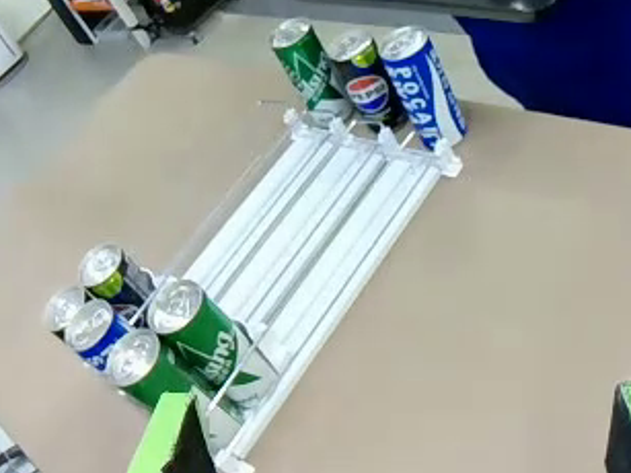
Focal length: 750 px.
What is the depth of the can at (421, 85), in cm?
76.9
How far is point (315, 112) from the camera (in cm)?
87.5
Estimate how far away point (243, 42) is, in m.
3.051
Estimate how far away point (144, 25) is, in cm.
339.1
